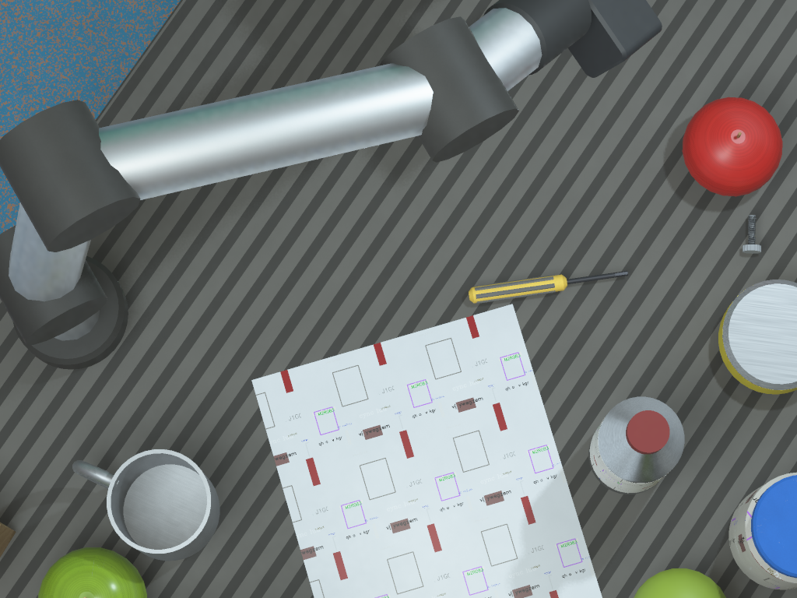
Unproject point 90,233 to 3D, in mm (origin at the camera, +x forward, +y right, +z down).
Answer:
(1614, -193, -41)

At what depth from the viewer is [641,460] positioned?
183.3cm

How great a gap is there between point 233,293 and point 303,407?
0.342 ft

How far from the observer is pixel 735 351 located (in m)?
1.949

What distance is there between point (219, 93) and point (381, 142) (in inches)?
15.10

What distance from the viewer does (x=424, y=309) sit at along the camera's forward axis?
1.990m

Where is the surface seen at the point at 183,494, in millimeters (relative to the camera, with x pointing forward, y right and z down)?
(1964, -164, 149)

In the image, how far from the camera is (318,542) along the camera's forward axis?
6.436 feet

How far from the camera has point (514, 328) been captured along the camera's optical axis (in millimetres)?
1987

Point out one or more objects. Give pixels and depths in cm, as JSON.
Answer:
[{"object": "mug", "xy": [159, 503], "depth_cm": 196.3}, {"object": "screwdriver", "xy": [530, 286], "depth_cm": 197.9}]

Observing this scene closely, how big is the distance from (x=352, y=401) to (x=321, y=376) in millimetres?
31

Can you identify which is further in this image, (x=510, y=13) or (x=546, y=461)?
(x=546, y=461)

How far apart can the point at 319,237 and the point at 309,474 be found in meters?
0.184

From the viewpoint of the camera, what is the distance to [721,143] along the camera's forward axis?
1940 mm

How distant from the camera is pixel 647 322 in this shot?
1.988 m

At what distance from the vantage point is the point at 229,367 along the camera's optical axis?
1.983 m

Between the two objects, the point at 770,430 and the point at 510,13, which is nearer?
the point at 510,13
